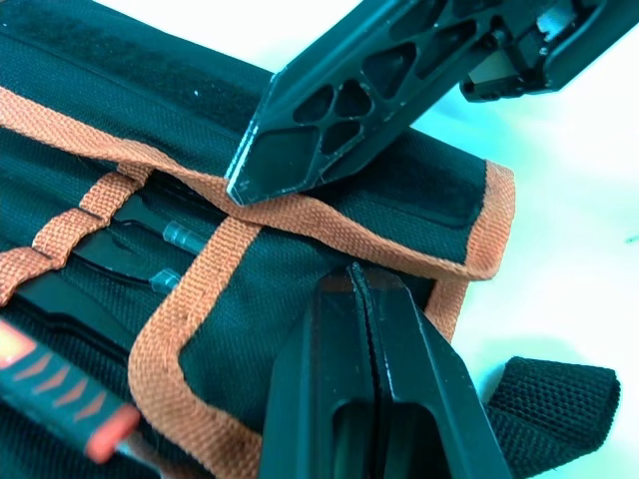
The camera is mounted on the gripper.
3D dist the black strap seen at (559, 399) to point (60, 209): 12.9 cm
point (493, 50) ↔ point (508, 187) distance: 4.0 cm
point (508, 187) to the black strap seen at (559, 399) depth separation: 2.8 cm
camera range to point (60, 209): 10.1 cm
